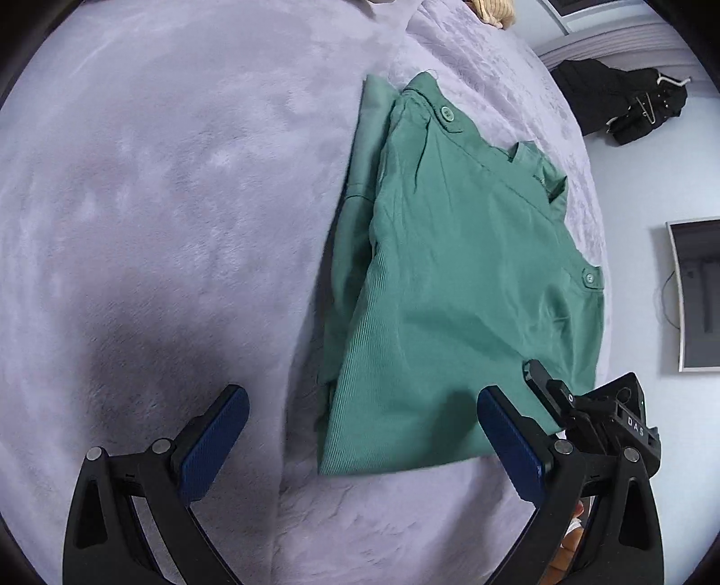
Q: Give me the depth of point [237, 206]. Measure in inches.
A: 4.2 inches
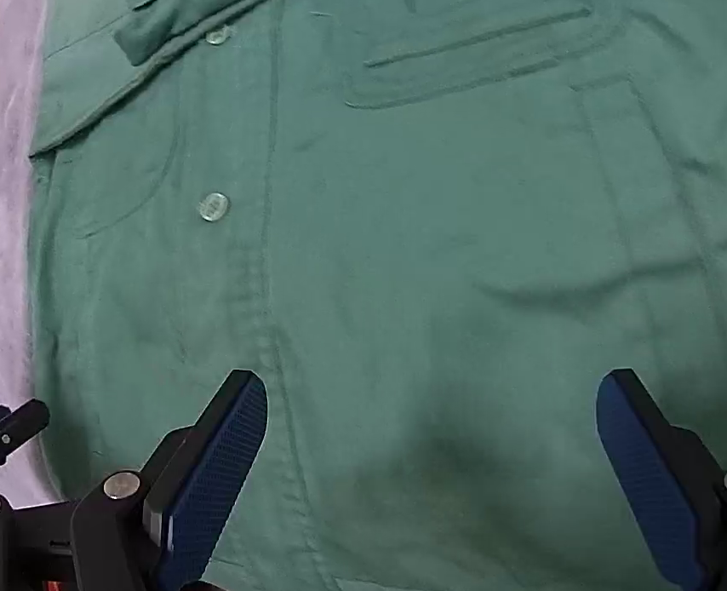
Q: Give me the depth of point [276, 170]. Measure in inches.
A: 9.4 inches
